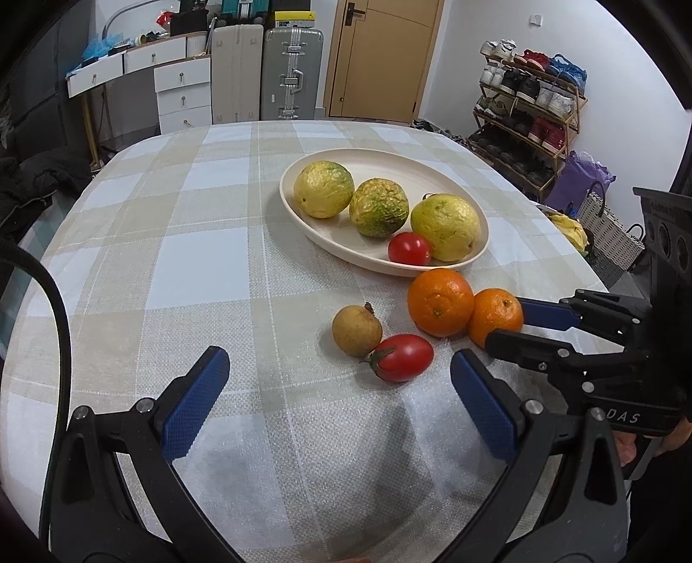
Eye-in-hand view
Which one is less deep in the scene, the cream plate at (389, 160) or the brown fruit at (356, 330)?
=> the brown fruit
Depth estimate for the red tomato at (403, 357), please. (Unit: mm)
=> 149 mm
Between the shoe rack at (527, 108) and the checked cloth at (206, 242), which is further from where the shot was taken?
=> the shoe rack
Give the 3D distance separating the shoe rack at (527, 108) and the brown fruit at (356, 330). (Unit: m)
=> 2.095 m
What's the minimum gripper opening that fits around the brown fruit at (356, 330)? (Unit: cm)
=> 3.0 cm
